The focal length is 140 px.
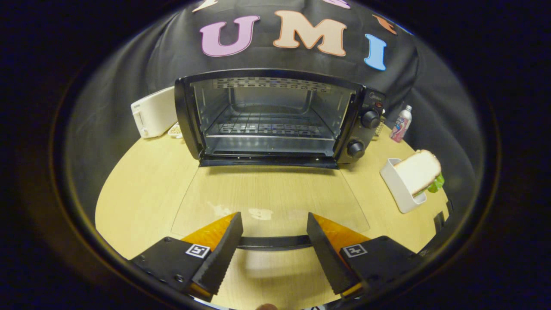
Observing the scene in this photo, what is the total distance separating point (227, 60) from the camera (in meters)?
0.455

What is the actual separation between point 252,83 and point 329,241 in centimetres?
22.1

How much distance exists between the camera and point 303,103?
36.0 cm

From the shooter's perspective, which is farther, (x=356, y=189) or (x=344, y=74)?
(x=344, y=74)

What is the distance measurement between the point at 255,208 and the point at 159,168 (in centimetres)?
25.2

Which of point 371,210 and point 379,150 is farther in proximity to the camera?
point 379,150

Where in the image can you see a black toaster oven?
[275,118]

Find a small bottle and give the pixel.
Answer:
[400, 124]

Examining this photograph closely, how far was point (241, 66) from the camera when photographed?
0.491 meters

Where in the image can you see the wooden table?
(142, 193)

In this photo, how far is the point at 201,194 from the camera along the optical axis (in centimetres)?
21.2

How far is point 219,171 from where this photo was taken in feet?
0.842

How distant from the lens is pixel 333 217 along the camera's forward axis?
0.203m

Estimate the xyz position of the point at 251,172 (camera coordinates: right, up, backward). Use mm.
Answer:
(-52, -25, -263)

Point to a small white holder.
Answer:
(400,191)

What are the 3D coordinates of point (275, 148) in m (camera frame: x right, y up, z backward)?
(-0.006, 0.028, -0.280)

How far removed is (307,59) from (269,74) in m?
0.544

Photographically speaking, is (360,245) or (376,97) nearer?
(360,245)

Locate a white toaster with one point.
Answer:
(153, 113)

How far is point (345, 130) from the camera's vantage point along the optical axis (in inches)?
8.77

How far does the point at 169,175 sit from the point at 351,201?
370 millimetres

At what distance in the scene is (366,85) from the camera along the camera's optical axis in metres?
0.563
